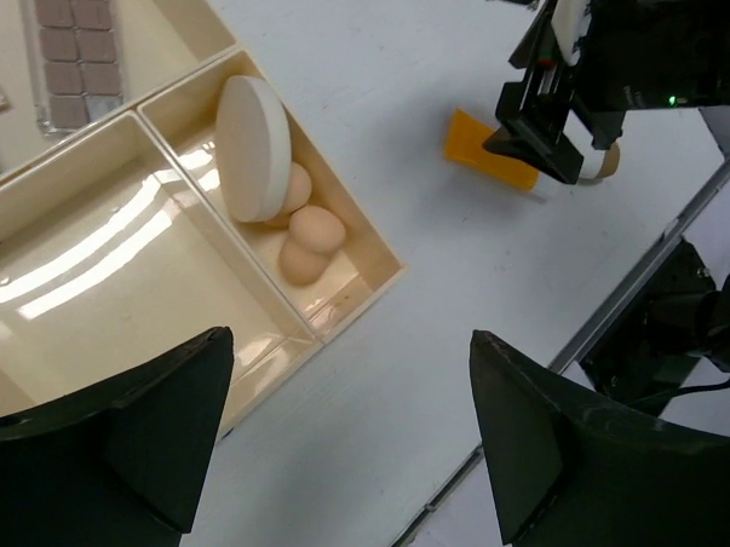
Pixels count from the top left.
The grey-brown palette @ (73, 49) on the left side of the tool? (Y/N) Y
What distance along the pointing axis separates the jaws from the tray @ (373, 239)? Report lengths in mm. Still 139 mm.
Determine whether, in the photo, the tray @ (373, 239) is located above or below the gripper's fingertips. In the photo, the tray @ (373, 239) is above the gripper's fingertips.
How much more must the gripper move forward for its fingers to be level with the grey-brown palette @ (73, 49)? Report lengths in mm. That'd be 215 mm.
